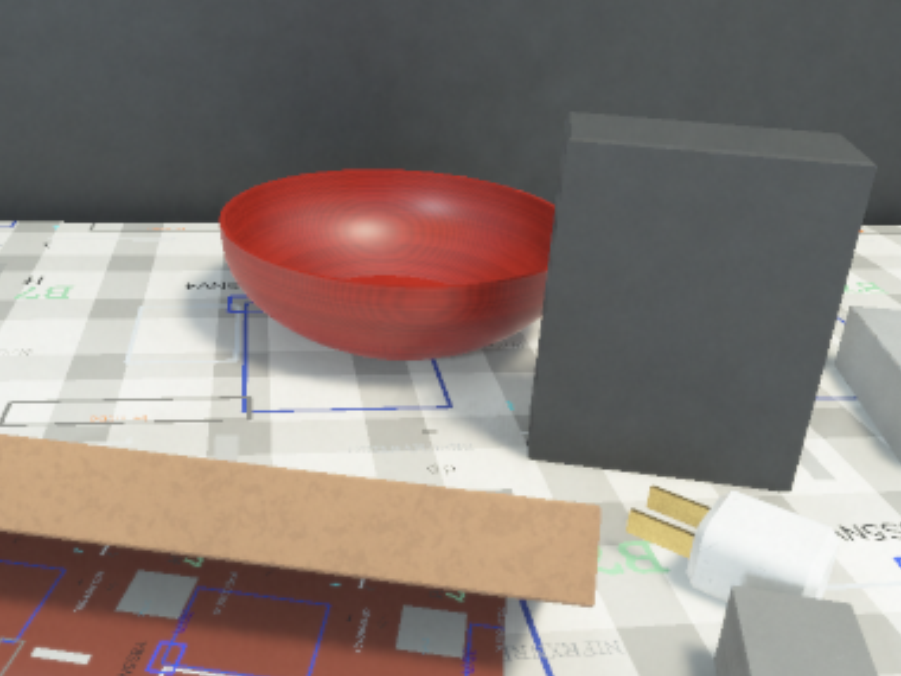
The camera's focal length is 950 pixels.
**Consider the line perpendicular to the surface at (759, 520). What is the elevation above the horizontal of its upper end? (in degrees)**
90 degrees

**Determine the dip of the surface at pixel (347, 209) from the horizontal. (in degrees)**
66 degrees

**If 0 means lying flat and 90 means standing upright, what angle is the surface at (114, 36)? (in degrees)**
90 degrees

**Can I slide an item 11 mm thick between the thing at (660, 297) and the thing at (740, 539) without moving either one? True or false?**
True

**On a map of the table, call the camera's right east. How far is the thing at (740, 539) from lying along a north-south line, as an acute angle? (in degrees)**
59 degrees

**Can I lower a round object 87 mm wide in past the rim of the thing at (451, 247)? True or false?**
True

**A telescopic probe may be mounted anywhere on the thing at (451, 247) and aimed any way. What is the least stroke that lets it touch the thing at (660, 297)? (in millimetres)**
11 mm

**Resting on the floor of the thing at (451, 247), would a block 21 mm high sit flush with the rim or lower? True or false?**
True

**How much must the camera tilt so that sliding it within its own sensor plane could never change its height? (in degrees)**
65 degrees

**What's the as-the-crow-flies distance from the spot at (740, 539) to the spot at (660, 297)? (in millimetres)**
64 mm

